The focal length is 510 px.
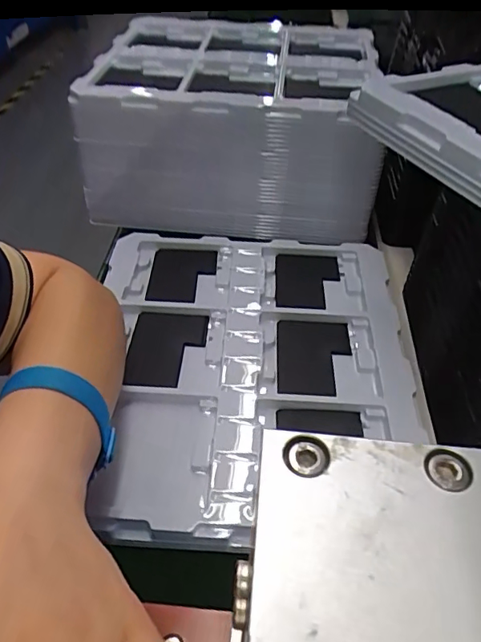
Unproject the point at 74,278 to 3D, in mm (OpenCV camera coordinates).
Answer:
(-122, -31, 378)

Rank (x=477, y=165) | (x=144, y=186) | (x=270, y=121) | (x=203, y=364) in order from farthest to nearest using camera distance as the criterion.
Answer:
1. (x=144, y=186)
2. (x=270, y=121)
3. (x=203, y=364)
4. (x=477, y=165)

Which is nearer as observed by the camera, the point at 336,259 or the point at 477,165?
the point at 477,165

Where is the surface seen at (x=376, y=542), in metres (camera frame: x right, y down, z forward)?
(0.025, 0.041, 0.095)

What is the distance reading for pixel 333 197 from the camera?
53.0 centimetres

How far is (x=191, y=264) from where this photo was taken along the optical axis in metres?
0.52

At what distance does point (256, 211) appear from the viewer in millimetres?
577

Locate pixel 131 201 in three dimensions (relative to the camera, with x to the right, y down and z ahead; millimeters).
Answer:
(-132, -144, 622)

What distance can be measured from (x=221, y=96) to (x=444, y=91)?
0.23 metres

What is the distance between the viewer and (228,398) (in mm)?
397

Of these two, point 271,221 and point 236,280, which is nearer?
point 236,280

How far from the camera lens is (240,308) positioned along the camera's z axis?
463mm

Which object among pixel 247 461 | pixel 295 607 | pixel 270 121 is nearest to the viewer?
pixel 295 607

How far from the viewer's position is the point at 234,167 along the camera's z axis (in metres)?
0.55

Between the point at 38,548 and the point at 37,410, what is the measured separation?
7.8 cm

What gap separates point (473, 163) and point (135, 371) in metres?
0.28

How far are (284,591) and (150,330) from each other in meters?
0.38

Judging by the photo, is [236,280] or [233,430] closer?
[233,430]

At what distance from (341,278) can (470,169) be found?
0.22m

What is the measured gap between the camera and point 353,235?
0.55m

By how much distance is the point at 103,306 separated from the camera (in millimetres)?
392

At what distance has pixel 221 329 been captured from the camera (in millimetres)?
455

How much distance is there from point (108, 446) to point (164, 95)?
0.41 meters
